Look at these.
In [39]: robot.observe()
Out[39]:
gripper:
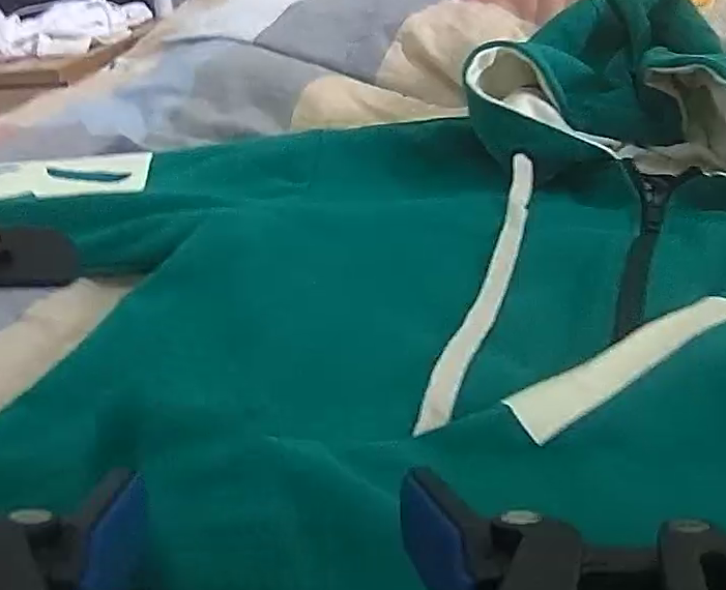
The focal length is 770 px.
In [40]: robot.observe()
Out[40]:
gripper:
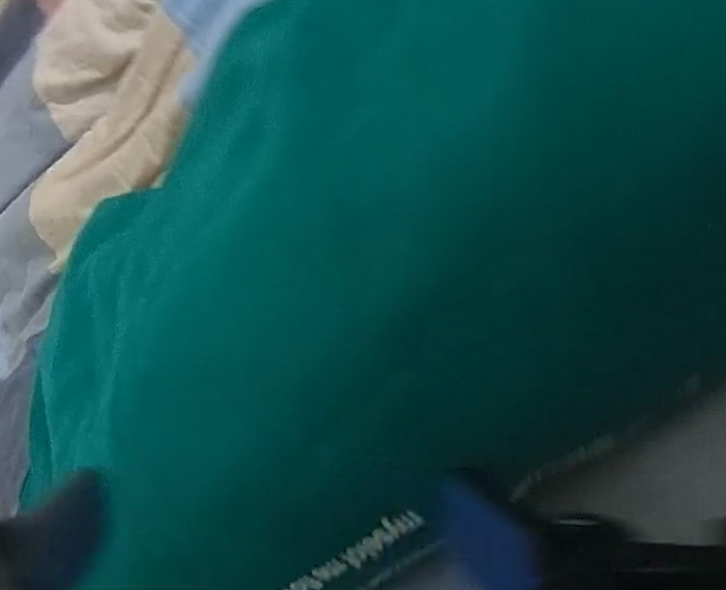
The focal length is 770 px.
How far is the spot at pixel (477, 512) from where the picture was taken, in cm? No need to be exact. 11
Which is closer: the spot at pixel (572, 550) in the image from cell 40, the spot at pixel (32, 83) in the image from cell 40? spot at pixel (572, 550) in the image from cell 40
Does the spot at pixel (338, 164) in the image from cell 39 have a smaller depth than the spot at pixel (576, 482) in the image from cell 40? No
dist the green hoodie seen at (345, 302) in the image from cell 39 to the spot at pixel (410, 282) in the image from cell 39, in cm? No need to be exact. 5
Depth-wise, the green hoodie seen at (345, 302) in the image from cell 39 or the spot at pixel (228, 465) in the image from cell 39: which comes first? spot at pixel (228, 465) in the image from cell 39
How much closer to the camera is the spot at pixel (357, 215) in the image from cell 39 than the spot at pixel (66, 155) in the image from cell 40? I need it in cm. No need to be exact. 23
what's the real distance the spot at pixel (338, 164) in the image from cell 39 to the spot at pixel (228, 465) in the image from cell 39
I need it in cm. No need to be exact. 35
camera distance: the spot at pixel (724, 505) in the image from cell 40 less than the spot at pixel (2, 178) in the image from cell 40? Yes
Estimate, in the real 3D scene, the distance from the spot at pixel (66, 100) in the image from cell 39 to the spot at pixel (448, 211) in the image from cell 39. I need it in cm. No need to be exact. 63
